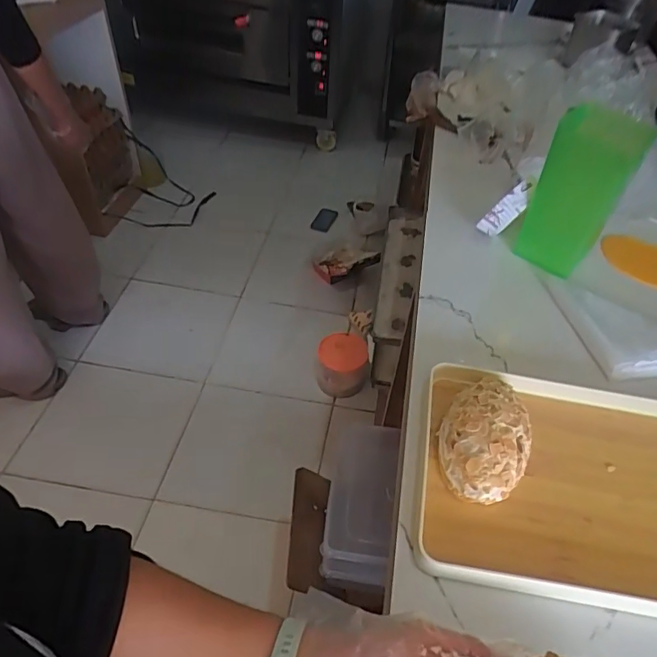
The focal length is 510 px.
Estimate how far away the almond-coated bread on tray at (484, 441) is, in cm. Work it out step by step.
Endpoints: (486, 376), (486, 505)
Physical span ≈ 12.8 cm
Span in the image = 505 - 376 = 129 px
Distance from the camera = focal length × physical span / span in the image = 510 × 12.8 / 129 = 50.6 cm
